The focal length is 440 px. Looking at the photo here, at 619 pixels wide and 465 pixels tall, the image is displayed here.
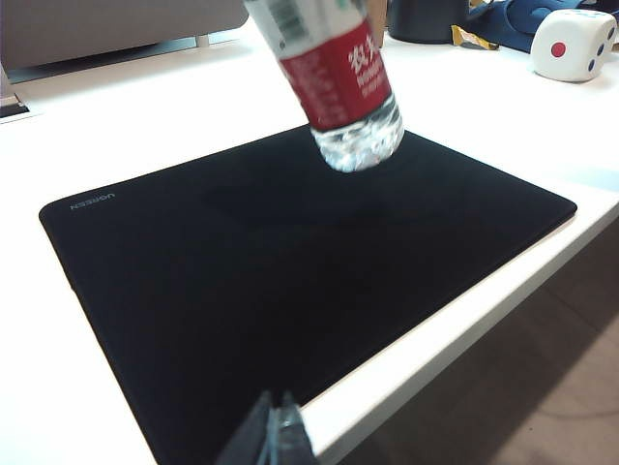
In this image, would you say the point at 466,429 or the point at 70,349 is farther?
the point at 466,429

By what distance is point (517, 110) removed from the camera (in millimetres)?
543

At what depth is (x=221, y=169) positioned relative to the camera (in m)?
0.421

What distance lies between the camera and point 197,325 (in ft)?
0.869

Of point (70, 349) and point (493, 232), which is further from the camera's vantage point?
point (493, 232)

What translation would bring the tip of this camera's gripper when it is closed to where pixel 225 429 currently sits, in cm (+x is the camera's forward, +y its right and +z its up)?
(11.9, -3.5, -5.7)

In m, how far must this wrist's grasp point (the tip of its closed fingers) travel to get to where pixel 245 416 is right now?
0.138

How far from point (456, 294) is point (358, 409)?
0.344ft

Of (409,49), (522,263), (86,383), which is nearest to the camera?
(86,383)

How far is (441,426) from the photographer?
3.080 feet

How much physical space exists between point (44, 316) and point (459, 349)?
0.842 feet

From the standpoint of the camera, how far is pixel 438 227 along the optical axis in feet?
1.122

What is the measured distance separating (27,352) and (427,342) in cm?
23.0

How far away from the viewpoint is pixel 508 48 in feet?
2.512

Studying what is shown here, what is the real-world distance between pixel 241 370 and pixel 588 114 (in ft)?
1.694

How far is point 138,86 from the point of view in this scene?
618mm

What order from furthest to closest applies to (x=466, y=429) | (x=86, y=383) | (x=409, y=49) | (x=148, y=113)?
(x=466, y=429) > (x=409, y=49) > (x=148, y=113) > (x=86, y=383)

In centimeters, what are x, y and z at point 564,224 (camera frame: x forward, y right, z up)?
(35.1, 19.6, 0.8)

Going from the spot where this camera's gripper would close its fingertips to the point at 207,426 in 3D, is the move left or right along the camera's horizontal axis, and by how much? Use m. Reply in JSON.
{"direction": "left", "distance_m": 0.045}

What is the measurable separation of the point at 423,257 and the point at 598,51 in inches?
19.51

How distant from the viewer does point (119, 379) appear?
0.237m

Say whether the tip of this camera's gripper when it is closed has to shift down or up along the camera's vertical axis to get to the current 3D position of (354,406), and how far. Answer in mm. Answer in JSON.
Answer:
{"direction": "down", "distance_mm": 51}

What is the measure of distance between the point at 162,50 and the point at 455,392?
92.3 centimetres

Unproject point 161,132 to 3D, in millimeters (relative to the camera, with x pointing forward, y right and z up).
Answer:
(496, -176, 114)

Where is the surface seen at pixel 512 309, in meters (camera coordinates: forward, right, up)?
(0.298, 0.131, -0.051)

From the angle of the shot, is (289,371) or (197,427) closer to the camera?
(197,427)

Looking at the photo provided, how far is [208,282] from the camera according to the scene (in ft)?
0.966
